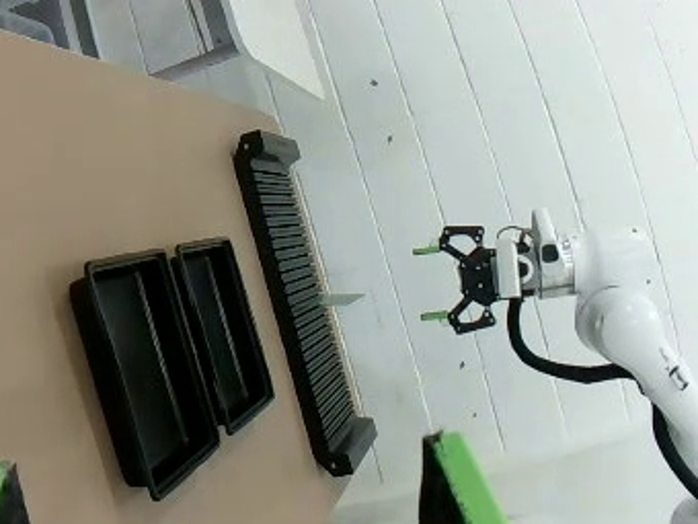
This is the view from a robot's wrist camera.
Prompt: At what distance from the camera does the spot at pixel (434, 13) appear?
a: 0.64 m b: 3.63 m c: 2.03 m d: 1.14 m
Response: c

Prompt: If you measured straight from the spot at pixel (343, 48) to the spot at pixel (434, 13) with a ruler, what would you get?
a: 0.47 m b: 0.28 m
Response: b

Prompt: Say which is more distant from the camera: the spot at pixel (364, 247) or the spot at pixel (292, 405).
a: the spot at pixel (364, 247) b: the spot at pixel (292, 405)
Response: a

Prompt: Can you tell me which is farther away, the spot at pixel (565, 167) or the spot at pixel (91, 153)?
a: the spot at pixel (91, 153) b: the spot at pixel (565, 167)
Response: b

